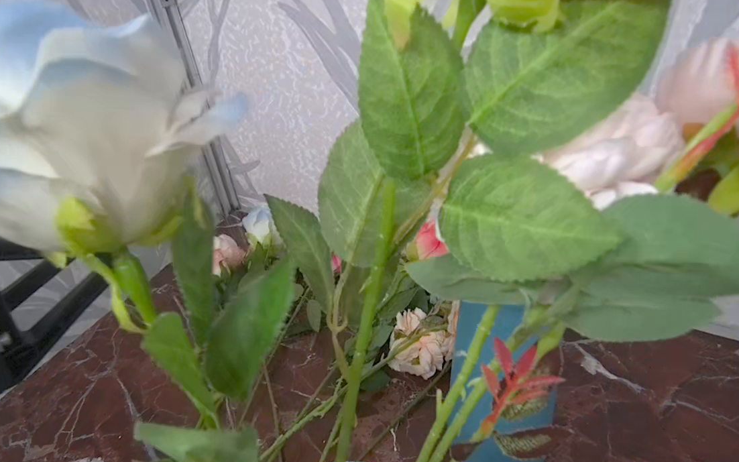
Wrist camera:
**For this image, determine the depth of the point at x=576, y=49. Answer in millimeters. Roughly is fine.**
About 127 millimeters

**For this image, determine the depth of the point at x=388, y=153. Answer in millimeters. Roughly is fine.**
About 147 millimeters

**For this image, determine the depth of the point at x=726, y=112. Answer in millimeters. Roughly is fine.**
About 126 millimeters

**For this image, determine the depth of the point at x=496, y=103. Answer in millimeters. Roughly is fine.**
About 136 millimeters

**For this image, determine the depth of the point at x=343, y=236. Answer in millimeters. Roughly is fine.**
About 167 millimeters

